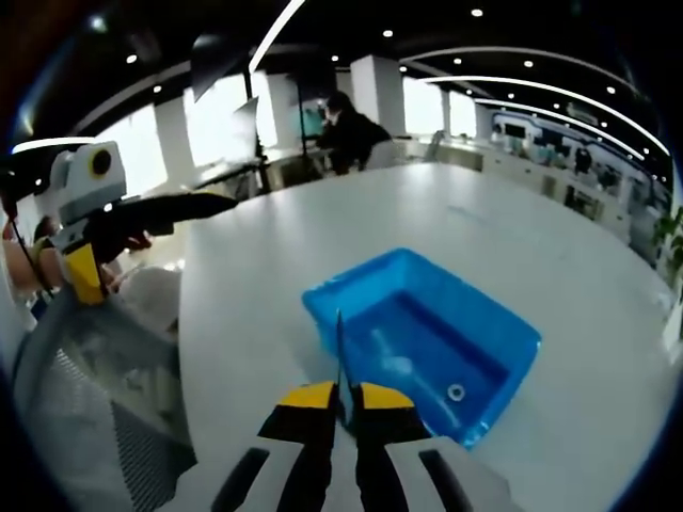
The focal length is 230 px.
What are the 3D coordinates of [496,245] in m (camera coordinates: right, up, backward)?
(0.265, 0.049, -0.327)

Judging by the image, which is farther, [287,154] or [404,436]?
[287,154]

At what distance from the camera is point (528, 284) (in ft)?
0.789

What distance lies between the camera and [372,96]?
8.960 feet

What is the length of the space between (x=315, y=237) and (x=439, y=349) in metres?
0.282

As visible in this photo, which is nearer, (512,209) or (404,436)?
(404,436)

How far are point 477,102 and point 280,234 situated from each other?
6.433 metres

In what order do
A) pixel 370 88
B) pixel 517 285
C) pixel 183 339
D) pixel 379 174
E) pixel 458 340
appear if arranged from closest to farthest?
pixel 458 340 < pixel 183 339 < pixel 517 285 < pixel 379 174 < pixel 370 88

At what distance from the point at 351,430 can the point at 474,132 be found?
6.474 m

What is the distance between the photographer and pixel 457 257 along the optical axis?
306mm

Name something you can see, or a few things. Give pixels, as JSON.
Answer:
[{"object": "tweezers", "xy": [339, 346]}]

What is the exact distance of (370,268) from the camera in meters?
0.219

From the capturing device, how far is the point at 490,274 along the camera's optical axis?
26.7 cm

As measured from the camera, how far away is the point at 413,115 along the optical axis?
139.84 inches

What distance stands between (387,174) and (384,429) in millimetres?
849

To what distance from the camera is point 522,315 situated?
0.202 m

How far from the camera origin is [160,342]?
0.192 m

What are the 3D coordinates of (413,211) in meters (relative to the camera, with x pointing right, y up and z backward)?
(0.149, 0.134, -0.457)
